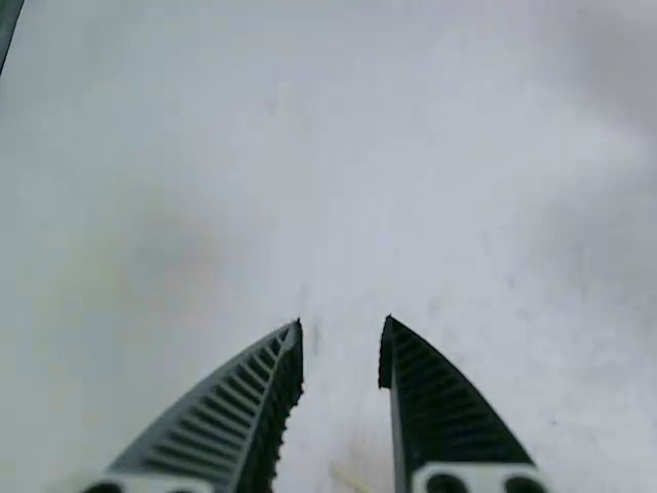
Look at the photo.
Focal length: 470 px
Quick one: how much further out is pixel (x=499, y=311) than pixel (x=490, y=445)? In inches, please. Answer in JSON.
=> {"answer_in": 7.8}
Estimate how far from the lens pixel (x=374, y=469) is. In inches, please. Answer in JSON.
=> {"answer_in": 10.9}
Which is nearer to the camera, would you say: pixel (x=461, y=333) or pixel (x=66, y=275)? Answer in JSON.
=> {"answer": "pixel (x=461, y=333)"}
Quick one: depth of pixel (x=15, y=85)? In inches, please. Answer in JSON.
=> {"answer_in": 14.8}
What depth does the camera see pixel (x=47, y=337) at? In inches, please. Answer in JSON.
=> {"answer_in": 13.0}
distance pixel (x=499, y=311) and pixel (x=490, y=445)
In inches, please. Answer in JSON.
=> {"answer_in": 8.4}
